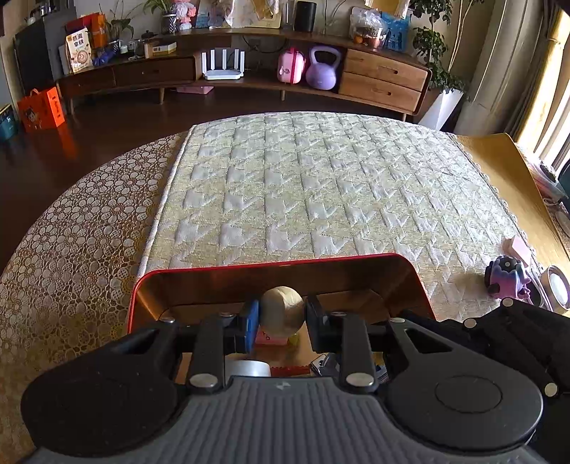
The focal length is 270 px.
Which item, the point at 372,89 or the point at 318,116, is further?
the point at 372,89

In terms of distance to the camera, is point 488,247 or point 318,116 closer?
point 488,247

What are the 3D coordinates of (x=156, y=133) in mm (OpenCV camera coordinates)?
(-664, -553, 1227)

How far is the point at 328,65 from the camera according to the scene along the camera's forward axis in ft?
4.138

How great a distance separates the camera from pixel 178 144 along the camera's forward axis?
346mm

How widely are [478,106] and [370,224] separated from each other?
1.719 meters

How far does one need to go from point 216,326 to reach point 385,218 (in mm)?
247

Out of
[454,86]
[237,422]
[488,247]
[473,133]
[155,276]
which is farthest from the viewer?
[473,133]

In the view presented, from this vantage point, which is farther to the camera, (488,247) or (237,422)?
(488,247)

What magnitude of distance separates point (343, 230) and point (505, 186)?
1.359ft

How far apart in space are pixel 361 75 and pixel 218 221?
142.4 cm

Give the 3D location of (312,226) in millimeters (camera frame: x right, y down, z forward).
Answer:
(30, -12, 266)

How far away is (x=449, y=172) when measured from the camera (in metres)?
0.370

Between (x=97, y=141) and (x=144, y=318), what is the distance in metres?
1.536

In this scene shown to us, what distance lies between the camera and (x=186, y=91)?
1.514m

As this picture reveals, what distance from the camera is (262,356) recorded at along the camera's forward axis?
17.5cm

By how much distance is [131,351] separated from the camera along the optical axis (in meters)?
0.071

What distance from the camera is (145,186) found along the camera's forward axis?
0.945 feet

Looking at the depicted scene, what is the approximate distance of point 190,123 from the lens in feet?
4.269

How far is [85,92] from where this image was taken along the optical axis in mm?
1272

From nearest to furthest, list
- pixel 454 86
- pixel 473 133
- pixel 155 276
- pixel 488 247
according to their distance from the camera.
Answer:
pixel 155 276
pixel 488 247
pixel 454 86
pixel 473 133

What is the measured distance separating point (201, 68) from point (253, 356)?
1652 mm

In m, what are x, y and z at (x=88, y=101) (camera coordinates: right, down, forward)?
(-1.524, -1.073, 1.483)
